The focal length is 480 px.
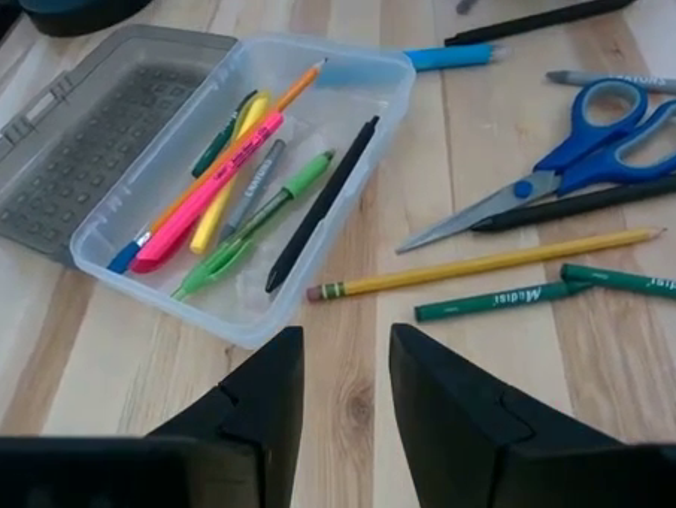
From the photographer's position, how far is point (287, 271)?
0.27m

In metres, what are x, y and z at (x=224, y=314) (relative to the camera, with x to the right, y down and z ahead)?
(-0.064, 0.034, 0.268)

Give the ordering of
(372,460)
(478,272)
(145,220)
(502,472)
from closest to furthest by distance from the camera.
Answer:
1. (502,472)
2. (372,460)
3. (478,272)
4. (145,220)

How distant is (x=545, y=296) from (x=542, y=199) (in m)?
0.07

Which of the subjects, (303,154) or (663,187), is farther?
(303,154)

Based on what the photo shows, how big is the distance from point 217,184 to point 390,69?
0.14 m

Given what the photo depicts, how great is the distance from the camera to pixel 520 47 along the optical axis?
14.56 inches

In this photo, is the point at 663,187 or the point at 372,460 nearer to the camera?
the point at 372,460

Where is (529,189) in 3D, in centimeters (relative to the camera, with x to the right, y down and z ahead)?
(10.9, -3.7, 28.6)

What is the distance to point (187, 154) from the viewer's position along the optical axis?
0.33 m

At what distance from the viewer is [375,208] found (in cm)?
30.1

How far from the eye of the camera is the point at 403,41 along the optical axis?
0.39 metres

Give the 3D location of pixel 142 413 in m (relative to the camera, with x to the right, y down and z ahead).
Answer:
(-0.103, 0.083, 0.245)

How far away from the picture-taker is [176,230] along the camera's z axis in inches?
11.45

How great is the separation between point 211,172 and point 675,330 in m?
0.27

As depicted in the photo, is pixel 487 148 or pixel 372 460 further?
pixel 487 148

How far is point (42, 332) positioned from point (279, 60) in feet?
0.81

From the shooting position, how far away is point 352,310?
0.26m

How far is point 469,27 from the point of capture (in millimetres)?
392

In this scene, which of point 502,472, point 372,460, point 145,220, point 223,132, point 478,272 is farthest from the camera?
point 223,132

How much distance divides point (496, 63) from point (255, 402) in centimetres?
35.8

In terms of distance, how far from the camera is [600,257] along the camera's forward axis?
263 mm

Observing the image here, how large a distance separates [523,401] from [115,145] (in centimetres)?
36.6
